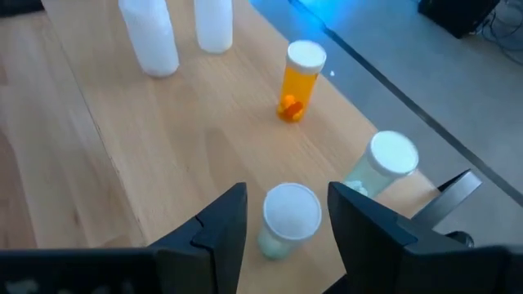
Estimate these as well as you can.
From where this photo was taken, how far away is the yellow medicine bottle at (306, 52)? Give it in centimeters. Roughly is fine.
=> 18 centimeters.
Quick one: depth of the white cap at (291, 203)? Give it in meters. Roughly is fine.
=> 0.12 meters.
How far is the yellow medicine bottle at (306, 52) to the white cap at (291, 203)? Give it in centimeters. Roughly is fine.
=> 11 centimeters.
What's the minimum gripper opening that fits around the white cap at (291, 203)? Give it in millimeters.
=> 26 millimeters.
